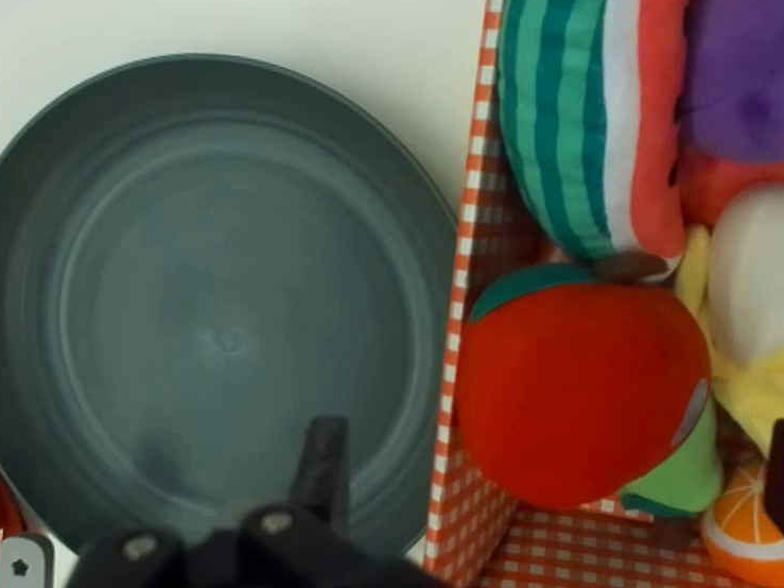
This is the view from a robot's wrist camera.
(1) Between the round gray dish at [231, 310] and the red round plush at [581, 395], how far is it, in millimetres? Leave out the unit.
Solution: 200
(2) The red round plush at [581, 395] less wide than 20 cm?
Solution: yes
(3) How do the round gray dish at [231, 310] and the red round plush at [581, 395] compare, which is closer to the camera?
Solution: red round plush
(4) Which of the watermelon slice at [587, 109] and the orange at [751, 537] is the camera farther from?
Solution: orange
